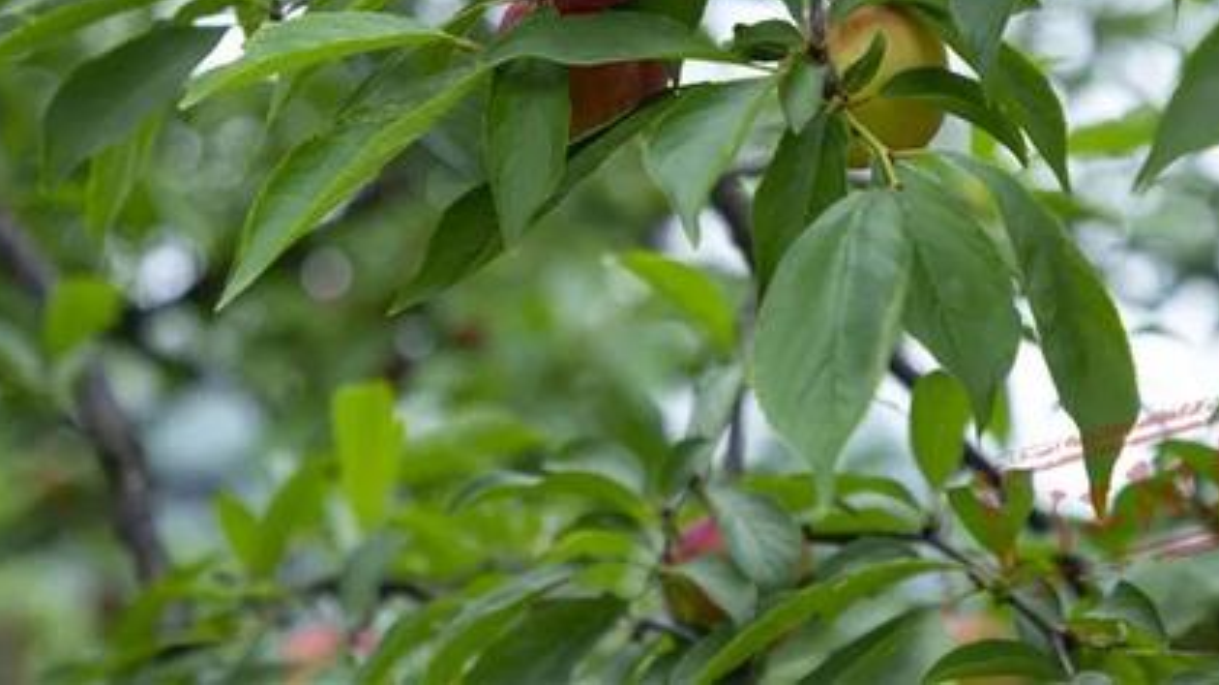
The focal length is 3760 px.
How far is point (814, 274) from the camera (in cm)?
94.0
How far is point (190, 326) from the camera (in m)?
2.488
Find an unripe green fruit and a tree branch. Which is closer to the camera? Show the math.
Unripe green fruit: at (898, 59), depth ~ 109.0 cm
Tree branch: at (39, 288), depth ~ 193.1 cm
Compare the depths: 109.0 < 193.1
Closer to the camera: unripe green fruit
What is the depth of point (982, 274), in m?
0.966
